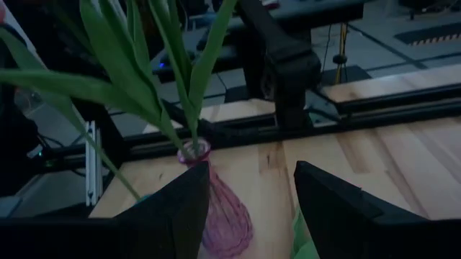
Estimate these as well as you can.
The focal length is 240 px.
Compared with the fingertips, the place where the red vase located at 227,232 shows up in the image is lower.
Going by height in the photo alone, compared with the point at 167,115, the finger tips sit lower.
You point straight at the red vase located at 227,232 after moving 1.6 cm to the left and 14.4 cm down.
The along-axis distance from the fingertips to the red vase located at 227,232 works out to 10.9 cm.
